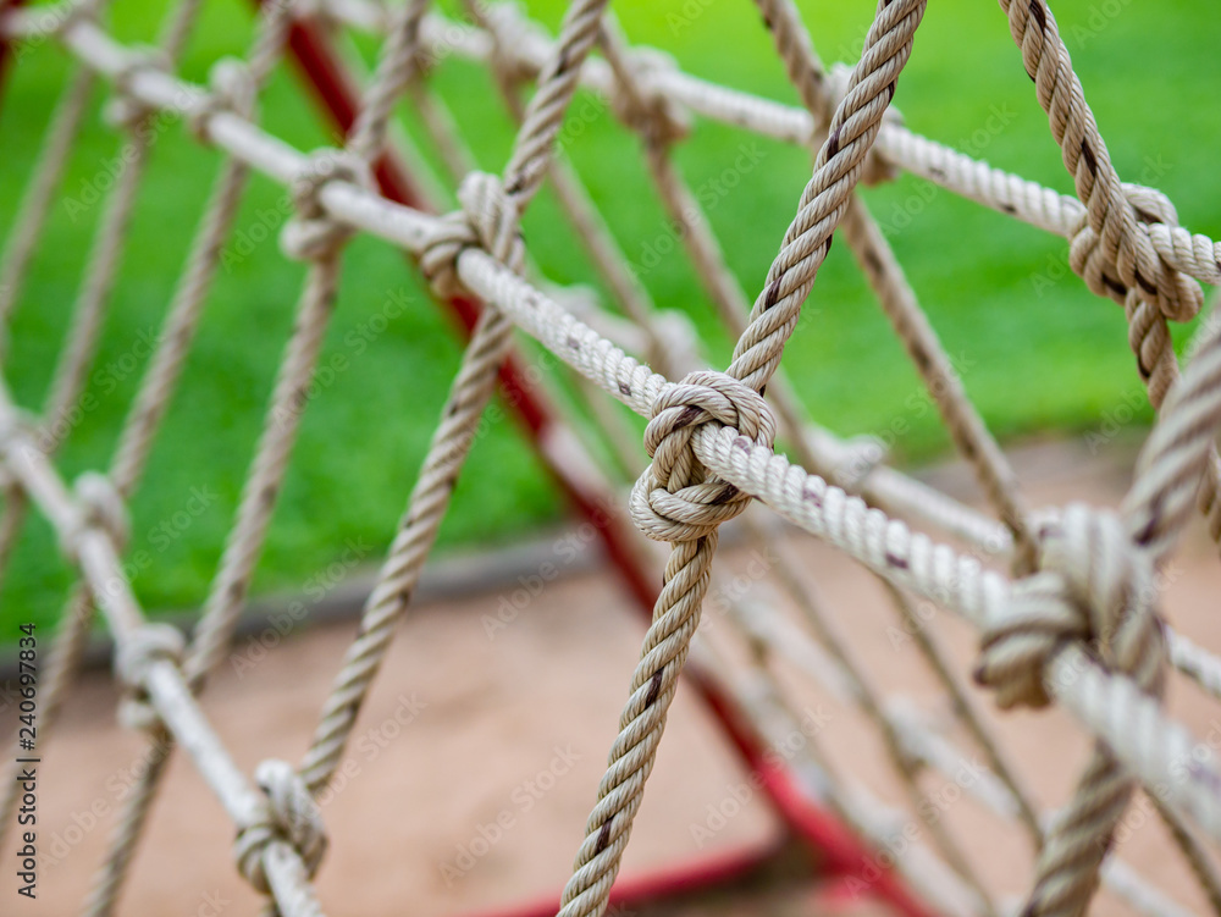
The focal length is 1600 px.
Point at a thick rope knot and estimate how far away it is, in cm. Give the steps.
Location: (1076, 608)
Edges: (998, 701), (1137, 547)
Span in pixels = √((1137 - 998)² + (701 - 547)²) = 207 px
Real span ≈ 6.5 cm
Distance from the camera = focal length × real span / span in pixels = 1600 × 6.5 / 207 = 50.2 cm
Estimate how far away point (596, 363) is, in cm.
70.0
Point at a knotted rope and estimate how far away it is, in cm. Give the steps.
Location: (678, 467)
Edges: (661, 540), (727, 375)
Span in pixels = √((727 - 661)² + (540 - 375)²) = 178 px
Real span ≈ 7.0 cm
Distance from the camera = focal length × real span / span in pixels = 1600 × 7.0 / 178 = 62.9 cm
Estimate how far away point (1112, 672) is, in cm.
50.4
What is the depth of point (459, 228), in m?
0.83
